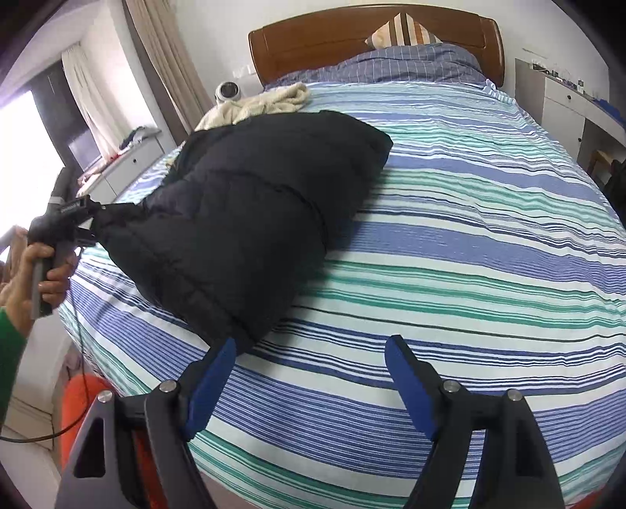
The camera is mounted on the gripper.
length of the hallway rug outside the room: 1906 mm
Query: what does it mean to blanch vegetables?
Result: boil briefly, then chill in ice water
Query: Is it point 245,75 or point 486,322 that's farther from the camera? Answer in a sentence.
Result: Comparing point 486,322 and point 245,75, the more distant object is point 245,75.
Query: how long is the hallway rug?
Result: the hallway rug is 1906 mm long.
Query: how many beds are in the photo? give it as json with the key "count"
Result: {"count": 1}
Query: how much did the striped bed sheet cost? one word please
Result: unknown
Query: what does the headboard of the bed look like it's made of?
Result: it looks like it's made of brown wood.
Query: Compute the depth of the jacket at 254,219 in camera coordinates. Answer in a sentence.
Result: Measured from the camera, the jacket at 254,219 is 174mm away.
